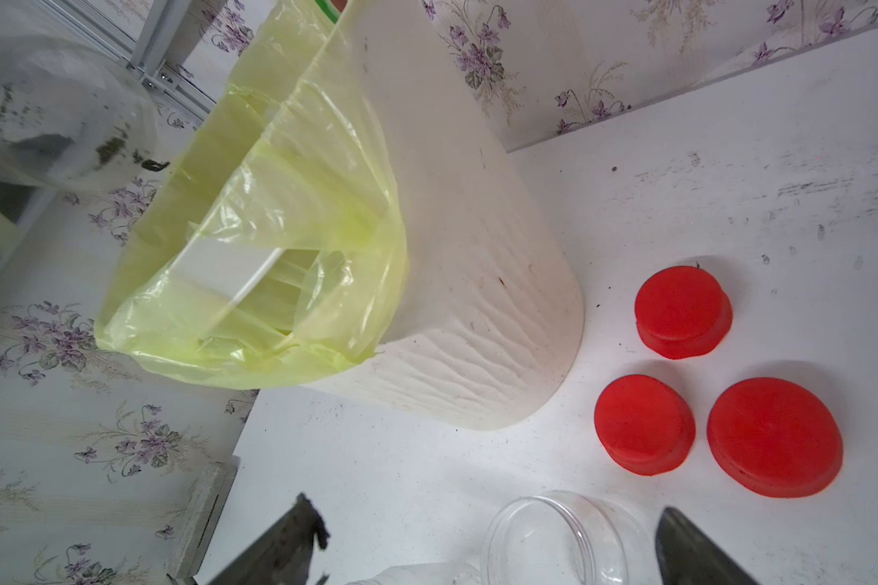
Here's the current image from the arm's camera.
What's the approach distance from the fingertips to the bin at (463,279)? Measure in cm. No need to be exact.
14 cm.
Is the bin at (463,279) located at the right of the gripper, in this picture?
Nope.
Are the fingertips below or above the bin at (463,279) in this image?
Below.
